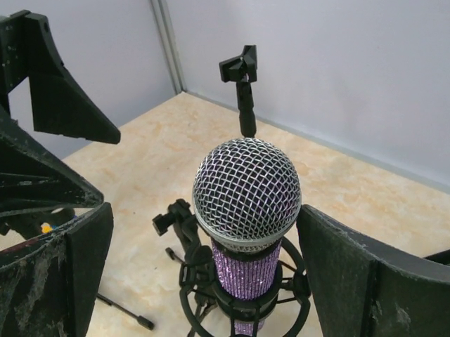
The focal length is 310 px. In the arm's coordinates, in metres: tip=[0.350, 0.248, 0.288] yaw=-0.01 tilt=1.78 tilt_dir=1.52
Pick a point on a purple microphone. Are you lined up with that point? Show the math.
Purple microphone: at (246, 194)
Going straight down, the gripper lands at: (204, 212)
Error right in the picture: about 0.021 m
Error up in the picture: about -0.008 m (measured parallel to the ground, though from here the point appears above the landing spot)
Picture right, in the arm's axes = (cos(yaw), sin(yaw)) = (cos(-0.01), sin(-0.01)) = (1.000, -0.010)
Picture up, in the arm's axes = (-sin(yaw), cos(yaw)) = (0.010, 1.000)
Move = error right * picture right + error up * picture up = 0.021 * (1.000, -0.010) + (-0.008) * (0.010, 1.000) = (0.021, -0.008) m
Target = tip + move = (0.350, 0.248) + (0.021, -0.008) = (0.371, 0.240) m
Distance to move = sqrt(0.021^2 + (-0.008)^2) = 0.022 m
Lined up (within 0.02 m)? 0.022 >= 0.02, so no
